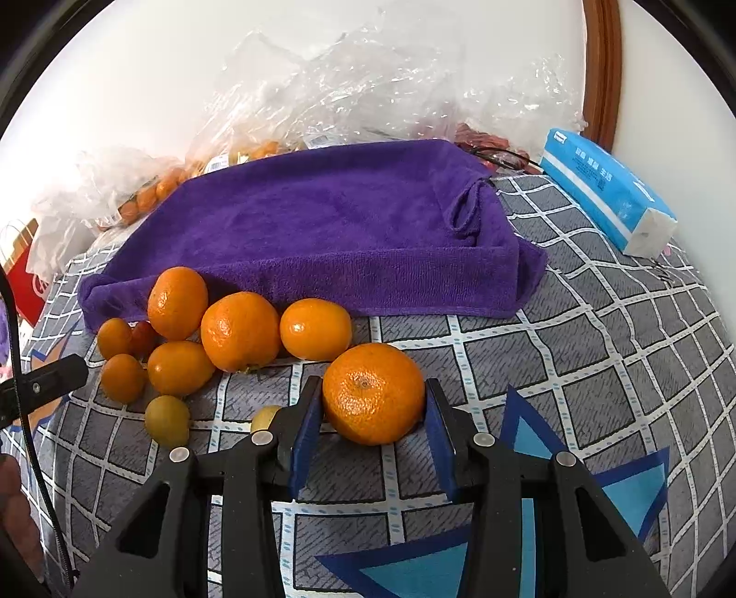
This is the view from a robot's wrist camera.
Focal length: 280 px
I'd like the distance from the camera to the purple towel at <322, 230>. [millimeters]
213 mm.
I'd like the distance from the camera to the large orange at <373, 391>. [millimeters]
98 mm.
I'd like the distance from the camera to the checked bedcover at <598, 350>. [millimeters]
116 mm.
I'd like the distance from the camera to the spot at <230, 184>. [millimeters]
281 mm.
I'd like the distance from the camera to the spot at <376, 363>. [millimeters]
105 mm.
